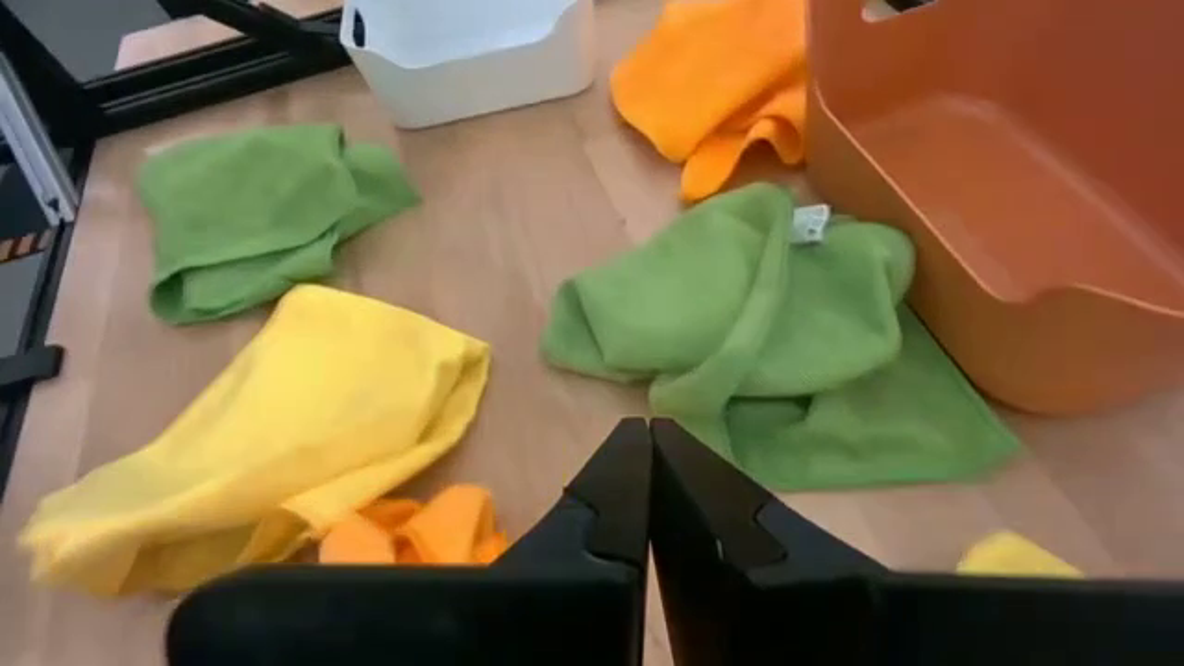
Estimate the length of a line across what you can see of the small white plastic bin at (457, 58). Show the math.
True span ≈ 17.8 cm
Opposite edges: (356, 63), (592, 63)
Apparent span = 592 - 356 = 236 px
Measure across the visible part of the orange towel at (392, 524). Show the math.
True span ≈ 6.7 cm
Opposite edges: (335, 524), (493, 524)
Apparent span = 493 - 335 = 158 px
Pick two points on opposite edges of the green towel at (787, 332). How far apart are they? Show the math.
True span ≈ 22.2 cm
Opposite edges: (638, 248), (1005, 456)
Apparent span = sqrt((1005 - 638)^2 + (456 - 248)^2) = 422 px
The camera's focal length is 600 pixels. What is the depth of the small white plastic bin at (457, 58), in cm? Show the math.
Depth = focal length * true span / apparent span = 600 * 17.8 / 236 = 45.3 cm
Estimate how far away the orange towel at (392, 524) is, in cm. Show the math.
Depth = focal length * true span / apparent span = 600 * 6.7 / 158 = 25.4 cm
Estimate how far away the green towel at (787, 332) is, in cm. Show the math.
Depth = focal length * true span / apparent span = 600 * 22.2 / 422 = 31.6 cm
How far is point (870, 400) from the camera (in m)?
0.309
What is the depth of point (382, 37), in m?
0.520
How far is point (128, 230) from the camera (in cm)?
47.9
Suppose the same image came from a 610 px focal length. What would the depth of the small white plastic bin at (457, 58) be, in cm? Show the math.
Depth = focal length * true span / apparent span = 610 * 17.8 / 236 = 46.0 cm
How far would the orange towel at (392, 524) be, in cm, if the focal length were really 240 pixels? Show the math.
Depth = focal length * true span / apparent span = 240 * 6.7 / 158 = 10.2 cm
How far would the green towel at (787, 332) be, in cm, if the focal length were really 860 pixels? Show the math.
Depth = focal length * true span / apparent span = 860 * 22.2 / 422 = 45.2 cm
